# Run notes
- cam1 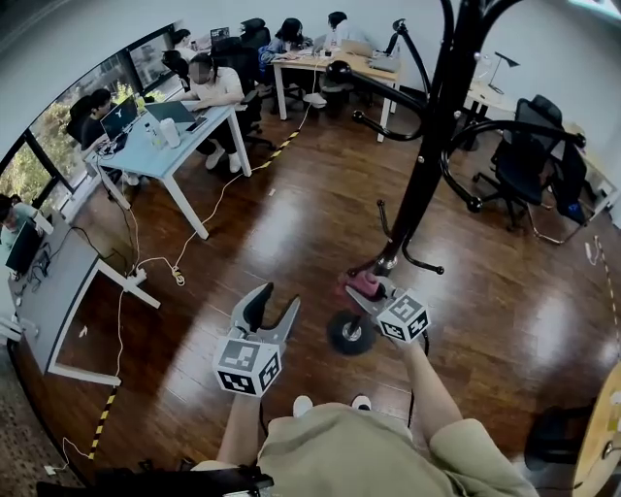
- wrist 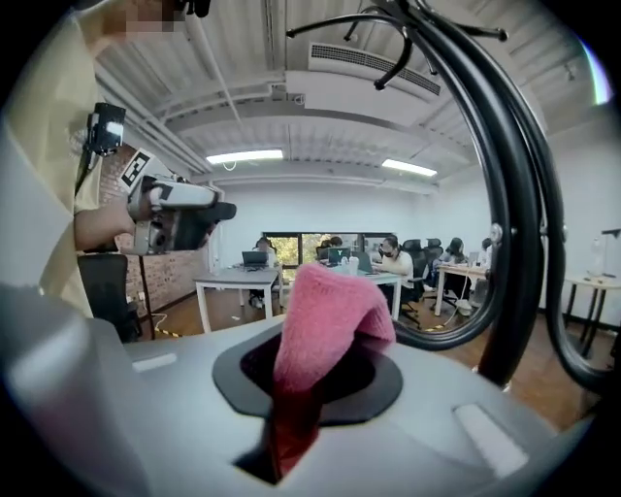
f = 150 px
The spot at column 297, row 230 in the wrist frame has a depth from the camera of 3.45 m.
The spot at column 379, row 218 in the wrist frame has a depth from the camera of 3.61 m.
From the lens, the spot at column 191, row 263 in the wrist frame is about 2.58 m away.
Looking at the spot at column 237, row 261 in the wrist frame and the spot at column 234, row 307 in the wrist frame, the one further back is the spot at column 237, row 261 in the wrist frame.
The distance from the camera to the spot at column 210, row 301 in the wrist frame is 2.38 m.
